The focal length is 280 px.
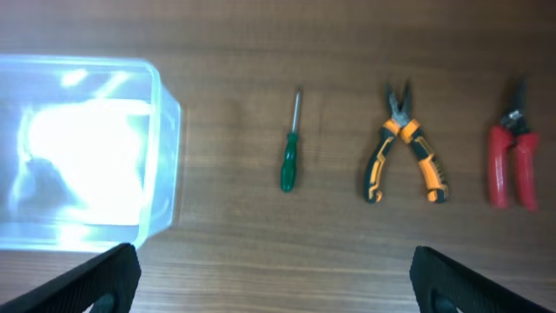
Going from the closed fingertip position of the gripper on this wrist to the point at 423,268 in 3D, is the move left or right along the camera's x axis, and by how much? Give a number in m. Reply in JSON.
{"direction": "right", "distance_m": 0.046}

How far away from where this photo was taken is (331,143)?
0.358 m

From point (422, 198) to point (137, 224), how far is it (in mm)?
355

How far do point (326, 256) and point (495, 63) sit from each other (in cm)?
33.3

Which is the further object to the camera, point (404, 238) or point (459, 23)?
point (459, 23)

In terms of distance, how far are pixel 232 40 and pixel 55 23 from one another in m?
0.252

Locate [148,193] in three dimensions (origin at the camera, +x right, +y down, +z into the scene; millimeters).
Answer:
(-120, 36, 266)

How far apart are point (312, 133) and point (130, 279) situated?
294mm

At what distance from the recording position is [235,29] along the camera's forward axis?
0.383m

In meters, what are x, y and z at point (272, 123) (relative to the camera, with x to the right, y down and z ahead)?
(-0.004, -0.042, 0.364)

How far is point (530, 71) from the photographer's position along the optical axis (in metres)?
0.363

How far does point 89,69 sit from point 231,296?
0.973 ft

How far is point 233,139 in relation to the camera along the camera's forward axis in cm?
36.2

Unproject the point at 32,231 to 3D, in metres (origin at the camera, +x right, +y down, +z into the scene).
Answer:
(-0.308, 0.097, 0.353)

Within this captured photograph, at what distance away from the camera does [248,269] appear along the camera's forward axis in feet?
1.116

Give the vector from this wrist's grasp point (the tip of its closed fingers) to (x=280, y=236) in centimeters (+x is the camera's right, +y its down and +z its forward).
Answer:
(0.6, 6.4, 25.0)

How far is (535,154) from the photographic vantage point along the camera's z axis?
1.144 ft

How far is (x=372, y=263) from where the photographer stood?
33.7 cm

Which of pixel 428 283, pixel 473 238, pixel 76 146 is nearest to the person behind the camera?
pixel 428 283

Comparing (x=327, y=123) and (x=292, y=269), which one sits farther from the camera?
(x=327, y=123)

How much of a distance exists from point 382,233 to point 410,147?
113 millimetres

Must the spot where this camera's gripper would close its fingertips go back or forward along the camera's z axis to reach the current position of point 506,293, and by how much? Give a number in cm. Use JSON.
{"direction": "back", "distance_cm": 3.2}

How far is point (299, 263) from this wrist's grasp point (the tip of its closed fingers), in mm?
264

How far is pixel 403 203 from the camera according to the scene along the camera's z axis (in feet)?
1.132

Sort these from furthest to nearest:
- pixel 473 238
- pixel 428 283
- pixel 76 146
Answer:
pixel 76 146 → pixel 473 238 → pixel 428 283

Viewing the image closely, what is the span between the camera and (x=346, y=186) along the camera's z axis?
350 mm

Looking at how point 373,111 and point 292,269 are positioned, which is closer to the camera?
point 292,269
